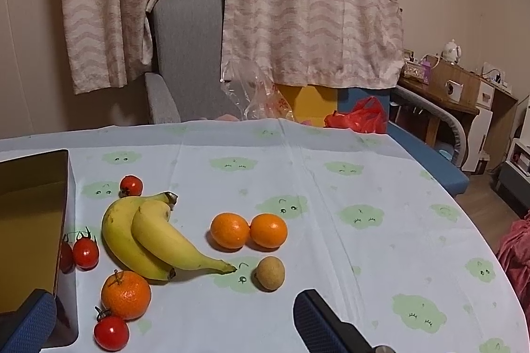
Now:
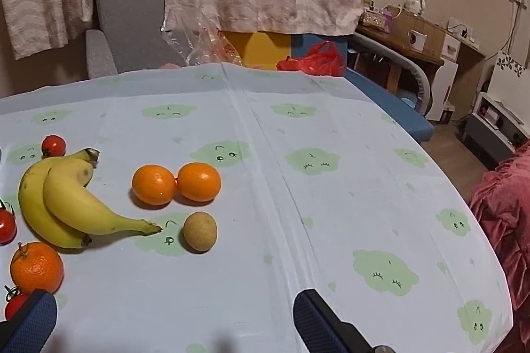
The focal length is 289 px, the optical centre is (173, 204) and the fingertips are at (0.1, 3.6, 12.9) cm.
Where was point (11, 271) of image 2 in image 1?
[102, 294]
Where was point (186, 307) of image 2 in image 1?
[257, 336]
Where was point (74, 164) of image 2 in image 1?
[158, 205]
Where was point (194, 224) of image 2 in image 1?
[267, 267]
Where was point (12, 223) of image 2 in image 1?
[97, 251]
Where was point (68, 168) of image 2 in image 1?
[156, 209]
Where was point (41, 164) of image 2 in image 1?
[124, 201]
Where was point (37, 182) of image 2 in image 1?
[124, 217]
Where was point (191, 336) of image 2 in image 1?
out of view
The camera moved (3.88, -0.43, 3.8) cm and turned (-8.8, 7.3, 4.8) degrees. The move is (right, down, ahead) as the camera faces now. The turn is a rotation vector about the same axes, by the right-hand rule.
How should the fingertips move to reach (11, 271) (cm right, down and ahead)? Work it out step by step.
Same point in image 1: (102, 294)
Lens distortion: too large to triangulate
Estimated depth ≈ 18.5 cm
Right of the camera ≈ -12.0 cm
Down from the camera ≈ 5.0 cm
From the fingertips = (right, down, depth) - fingertips = (-12.0, 5.0, 18.5) - (0.1, 3.6, 12.9) = (-12.1, 1.4, 5.6) cm
Between the fingers? no
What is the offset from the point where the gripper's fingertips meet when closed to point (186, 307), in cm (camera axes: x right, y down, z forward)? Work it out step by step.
Same point in image 1: (257, 336)
Lens distortion: too large to triangulate
Estimated depth ≈ 19.8 cm
Right of the camera ≈ 0.9 cm
Down from the camera ≈ 7.4 cm
From the fingertips = (right, down, depth) - fingertips = (0.9, 7.4, 19.8) - (0.1, 3.6, 12.9) = (0.8, 3.8, 6.9) cm
Between the fingers? no
